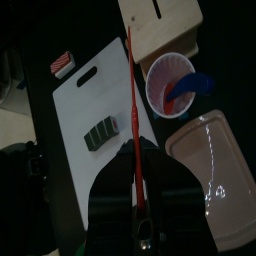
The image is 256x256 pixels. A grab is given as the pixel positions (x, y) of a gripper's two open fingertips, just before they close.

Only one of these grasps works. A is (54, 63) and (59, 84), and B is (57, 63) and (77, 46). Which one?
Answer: A

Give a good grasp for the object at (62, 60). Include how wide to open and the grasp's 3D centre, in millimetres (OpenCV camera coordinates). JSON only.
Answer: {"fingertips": [[55, 77], [75, 61]], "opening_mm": 87, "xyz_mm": [-216, -148, 528]}

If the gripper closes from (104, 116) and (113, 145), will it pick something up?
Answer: Yes

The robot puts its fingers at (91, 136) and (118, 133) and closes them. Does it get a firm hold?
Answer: No

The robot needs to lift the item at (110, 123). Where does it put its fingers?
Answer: [[93, 125], [116, 144]]

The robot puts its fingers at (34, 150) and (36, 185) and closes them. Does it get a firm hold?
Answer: Yes

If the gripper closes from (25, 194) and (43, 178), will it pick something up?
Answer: No

